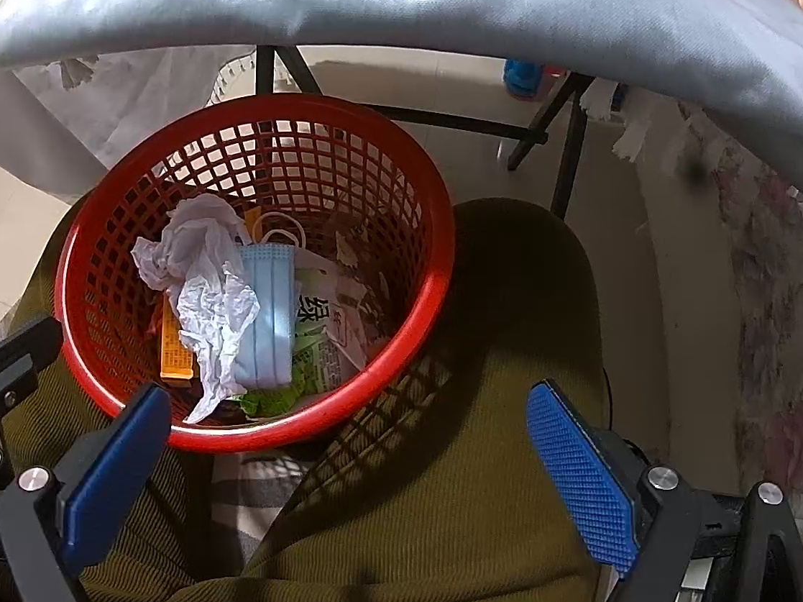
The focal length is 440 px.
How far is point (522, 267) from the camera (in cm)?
22.7
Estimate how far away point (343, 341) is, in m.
0.241
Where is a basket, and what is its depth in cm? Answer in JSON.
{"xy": [314, 160], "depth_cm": 27.7}
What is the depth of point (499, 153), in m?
0.999
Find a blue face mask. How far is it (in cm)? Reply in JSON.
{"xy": [262, 364], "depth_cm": 20.0}
